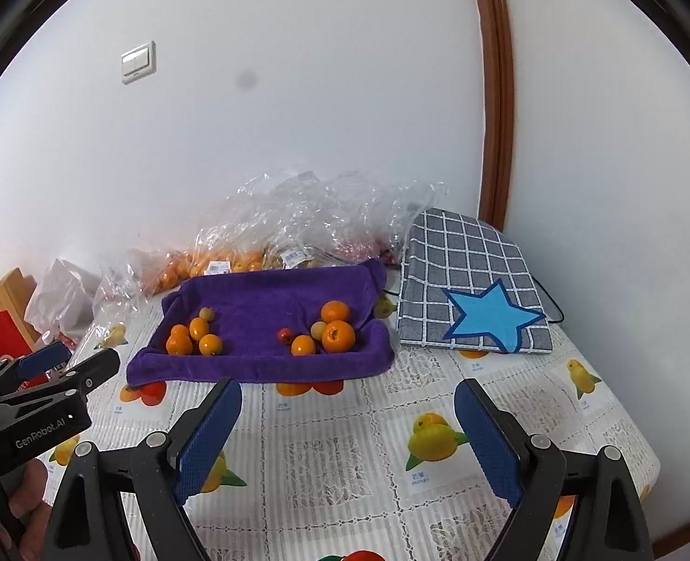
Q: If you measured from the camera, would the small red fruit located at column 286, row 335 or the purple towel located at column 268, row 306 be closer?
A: the small red fruit
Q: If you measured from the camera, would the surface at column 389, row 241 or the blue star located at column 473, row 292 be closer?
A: the blue star located at column 473, row 292
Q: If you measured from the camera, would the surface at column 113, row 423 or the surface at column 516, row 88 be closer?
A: the surface at column 113, row 423
